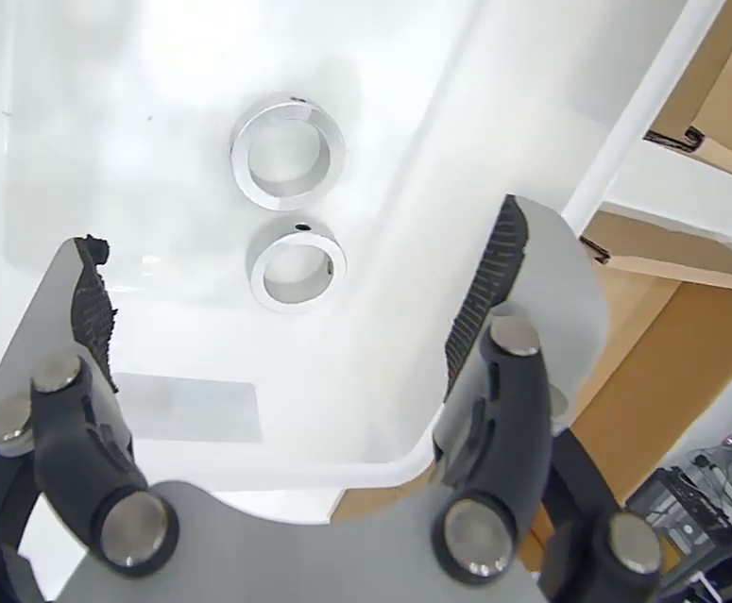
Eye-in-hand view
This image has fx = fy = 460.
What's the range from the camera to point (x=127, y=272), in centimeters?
Its depth is about 20.9 centimeters.
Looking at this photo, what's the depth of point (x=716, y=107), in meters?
Around 0.274 meters.
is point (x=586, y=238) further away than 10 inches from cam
no
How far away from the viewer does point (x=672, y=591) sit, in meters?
It's 2.703 meters away.
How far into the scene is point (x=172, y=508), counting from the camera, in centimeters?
The camera is 6.3 centimeters from point (x=172, y=508).
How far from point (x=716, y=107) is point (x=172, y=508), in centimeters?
Estimated: 34.9 centimeters.
